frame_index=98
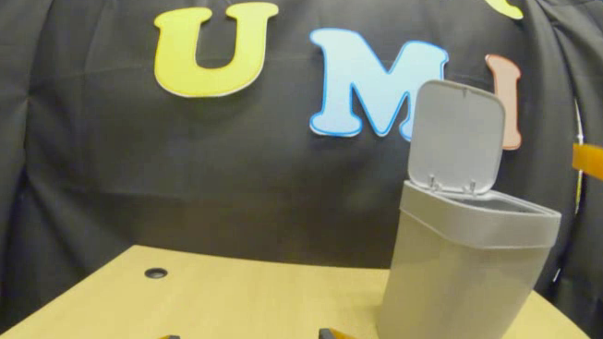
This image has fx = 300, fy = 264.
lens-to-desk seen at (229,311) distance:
51.0 cm
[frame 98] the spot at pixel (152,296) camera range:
51.1 cm
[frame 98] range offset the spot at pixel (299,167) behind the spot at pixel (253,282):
11.5 cm
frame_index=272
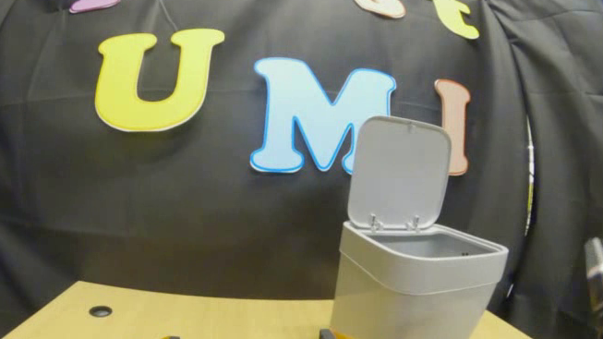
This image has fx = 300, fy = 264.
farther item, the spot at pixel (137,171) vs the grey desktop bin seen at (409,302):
The spot at pixel (137,171)
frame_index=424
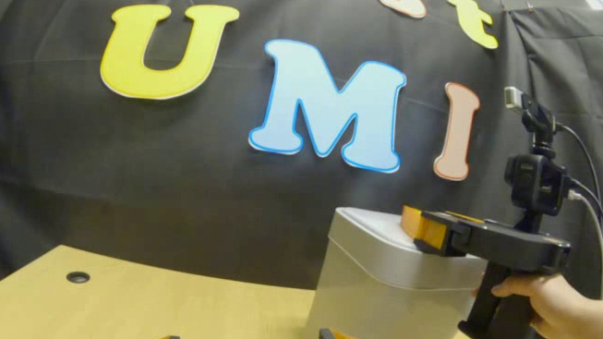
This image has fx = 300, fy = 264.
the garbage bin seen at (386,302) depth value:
30.0 cm
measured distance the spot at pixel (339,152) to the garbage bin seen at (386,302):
52.0 cm
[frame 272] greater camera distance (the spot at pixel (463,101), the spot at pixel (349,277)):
The spot at pixel (463,101)
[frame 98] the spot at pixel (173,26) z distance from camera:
71.4 cm
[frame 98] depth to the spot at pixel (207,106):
74.3 cm
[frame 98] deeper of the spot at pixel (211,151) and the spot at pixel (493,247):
The spot at pixel (211,151)
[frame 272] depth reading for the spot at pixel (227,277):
71.5 cm
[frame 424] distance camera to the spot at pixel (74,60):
57.9 cm
